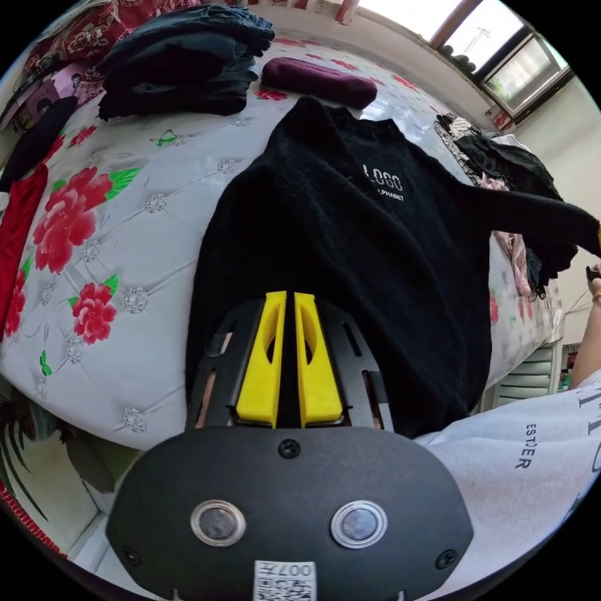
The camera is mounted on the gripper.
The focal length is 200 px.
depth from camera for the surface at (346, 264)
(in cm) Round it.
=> 26 centimeters or so.
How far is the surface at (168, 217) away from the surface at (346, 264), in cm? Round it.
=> Approximately 26 centimeters.
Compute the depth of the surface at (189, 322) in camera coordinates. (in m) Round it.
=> Estimated at 0.21 meters.
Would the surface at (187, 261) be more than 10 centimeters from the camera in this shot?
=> Yes.
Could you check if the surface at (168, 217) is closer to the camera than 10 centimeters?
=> No.
